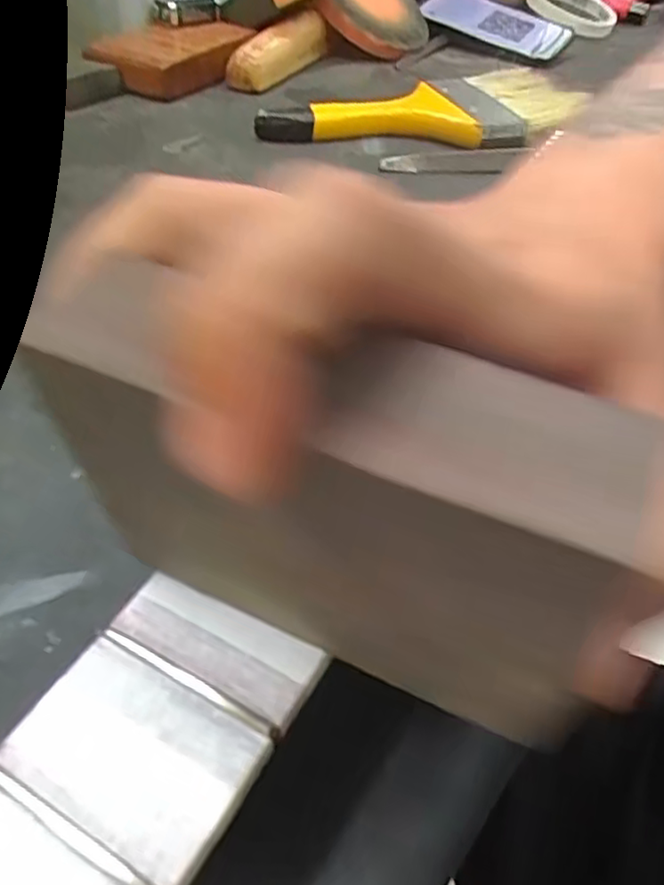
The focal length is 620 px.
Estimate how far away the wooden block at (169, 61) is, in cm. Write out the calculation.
Opposite edges: (85, 48), (240, 46)
Physical span ≈ 12.3 cm
Span in the image = sqrt((240 - 85)^2 + (48 - 46)^2) = 155 px
Depth = focal length * physical span / span in the image = 620 * 12.3 / 155 = 49.2 cm
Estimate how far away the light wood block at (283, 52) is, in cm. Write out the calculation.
Opposite edges: (226, 84), (326, 24)
Physical span ≈ 9.7 cm
Span in the image = sqrt((326 - 226)^2 + (84 - 24)^2) = 117 px
Depth = focal length * physical span / span in the image = 620 * 9.7 / 117 = 51.4 cm
